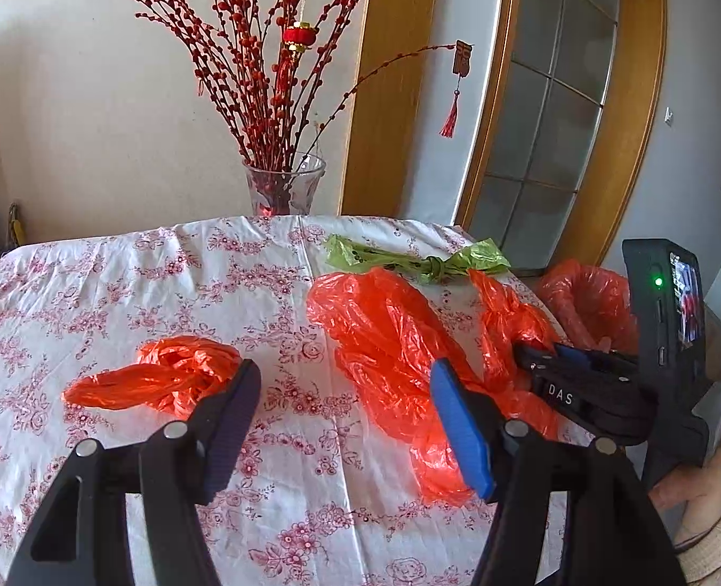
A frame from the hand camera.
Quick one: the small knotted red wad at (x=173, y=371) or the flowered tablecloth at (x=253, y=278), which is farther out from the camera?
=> flowered tablecloth
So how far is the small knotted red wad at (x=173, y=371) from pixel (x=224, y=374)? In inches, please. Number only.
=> 1.1
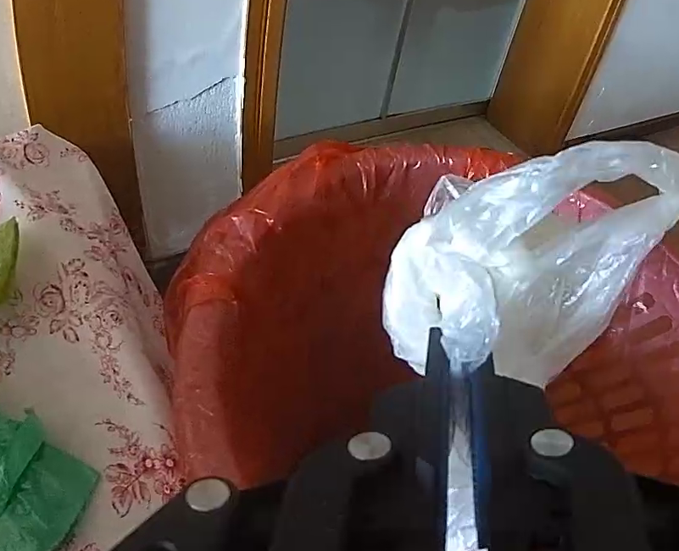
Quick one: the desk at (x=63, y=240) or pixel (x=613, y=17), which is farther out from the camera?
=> pixel (x=613, y=17)
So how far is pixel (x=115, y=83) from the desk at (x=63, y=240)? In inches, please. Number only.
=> 21.8
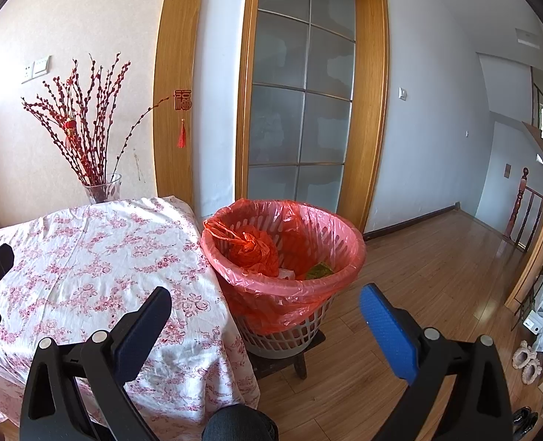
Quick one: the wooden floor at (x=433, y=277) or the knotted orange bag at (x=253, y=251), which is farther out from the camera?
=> wooden floor
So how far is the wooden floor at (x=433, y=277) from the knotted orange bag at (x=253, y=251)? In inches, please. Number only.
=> 63.2
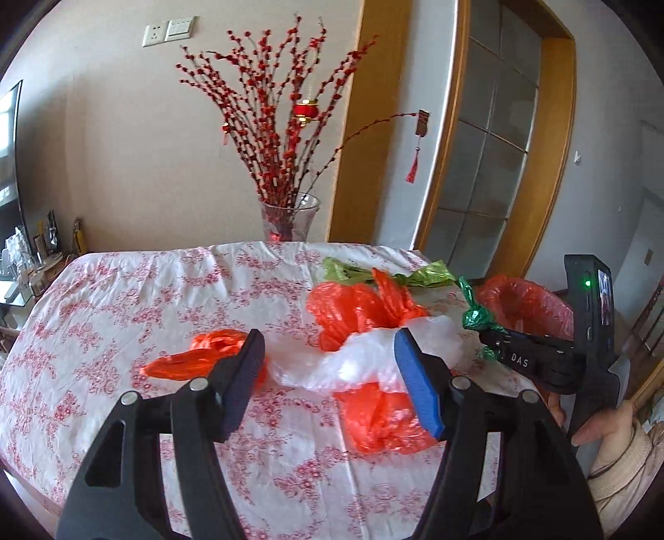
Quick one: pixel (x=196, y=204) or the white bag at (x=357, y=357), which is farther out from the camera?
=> pixel (x=196, y=204)
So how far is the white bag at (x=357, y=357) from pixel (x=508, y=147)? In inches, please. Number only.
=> 65.6
